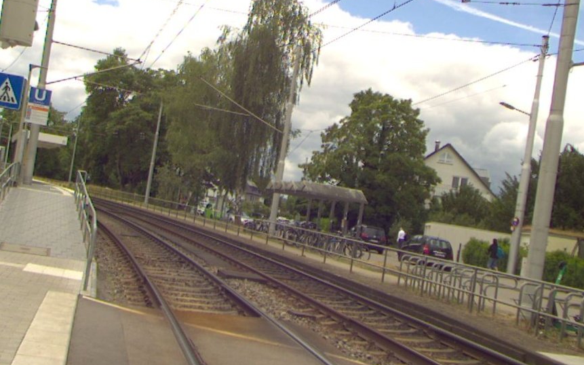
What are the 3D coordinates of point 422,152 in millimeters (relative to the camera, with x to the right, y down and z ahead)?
(11134, -2438, 58246)

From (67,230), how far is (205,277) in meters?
3.85

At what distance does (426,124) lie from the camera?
59.5 meters

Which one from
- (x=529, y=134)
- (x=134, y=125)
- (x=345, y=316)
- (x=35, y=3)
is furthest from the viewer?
(x=134, y=125)

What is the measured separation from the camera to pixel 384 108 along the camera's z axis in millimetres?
57695

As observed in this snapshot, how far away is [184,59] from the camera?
188 feet

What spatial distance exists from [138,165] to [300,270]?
5157cm

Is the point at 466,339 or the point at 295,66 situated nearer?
the point at 466,339

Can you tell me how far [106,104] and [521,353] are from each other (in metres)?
64.3

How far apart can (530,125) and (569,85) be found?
19.9 m

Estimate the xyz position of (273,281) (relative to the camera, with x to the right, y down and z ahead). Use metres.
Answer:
(-0.47, 2.24, 15.76)

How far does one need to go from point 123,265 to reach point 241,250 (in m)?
10.0

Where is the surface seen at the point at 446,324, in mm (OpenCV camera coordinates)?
(2751, 2455, 12168)

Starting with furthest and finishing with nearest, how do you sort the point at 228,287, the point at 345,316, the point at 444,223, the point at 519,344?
the point at 444,223
the point at 228,287
the point at 345,316
the point at 519,344

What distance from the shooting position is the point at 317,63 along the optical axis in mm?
41036

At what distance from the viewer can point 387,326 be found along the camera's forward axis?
1211cm

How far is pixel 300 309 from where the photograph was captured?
12.7m

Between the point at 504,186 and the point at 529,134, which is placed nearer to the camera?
the point at 529,134

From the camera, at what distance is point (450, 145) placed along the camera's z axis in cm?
6891

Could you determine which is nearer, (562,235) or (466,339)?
(466,339)

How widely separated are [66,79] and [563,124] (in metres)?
23.3

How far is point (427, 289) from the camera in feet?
58.9

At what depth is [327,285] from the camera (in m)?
16.5
